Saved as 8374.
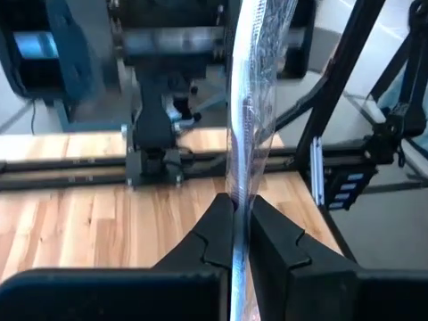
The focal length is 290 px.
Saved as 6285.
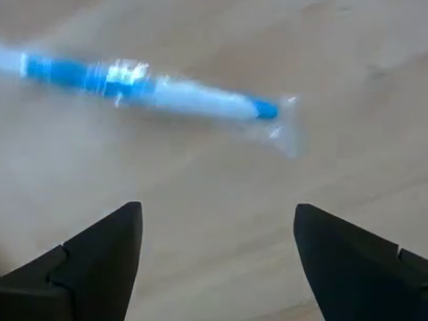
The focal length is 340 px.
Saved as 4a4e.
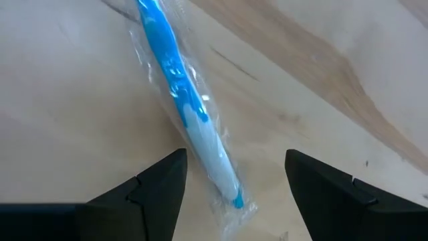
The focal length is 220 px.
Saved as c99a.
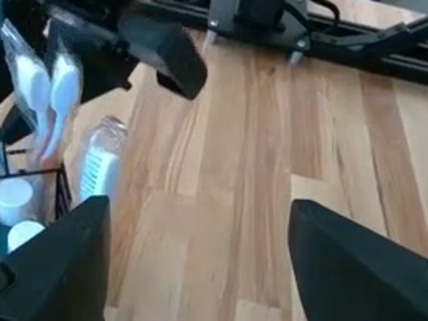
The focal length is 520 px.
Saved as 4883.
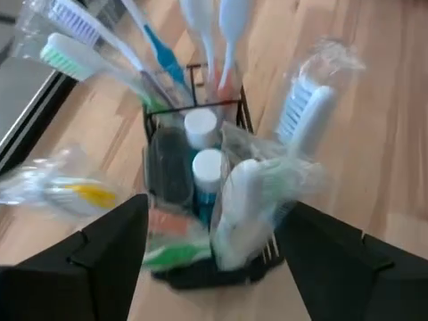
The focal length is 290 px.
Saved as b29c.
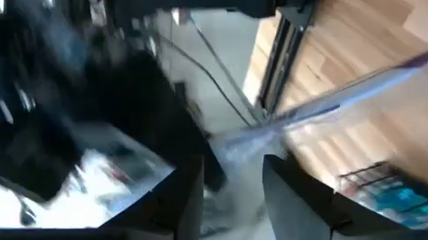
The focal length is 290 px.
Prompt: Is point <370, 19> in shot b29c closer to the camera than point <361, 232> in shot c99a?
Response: Nope.

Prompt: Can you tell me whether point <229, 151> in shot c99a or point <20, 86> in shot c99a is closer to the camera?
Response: point <20, 86> in shot c99a

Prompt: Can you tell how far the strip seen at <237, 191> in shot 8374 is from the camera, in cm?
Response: 9.5

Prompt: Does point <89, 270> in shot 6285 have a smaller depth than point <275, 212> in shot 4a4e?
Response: Yep.

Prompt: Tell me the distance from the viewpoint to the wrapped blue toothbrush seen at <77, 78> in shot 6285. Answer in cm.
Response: 15.3

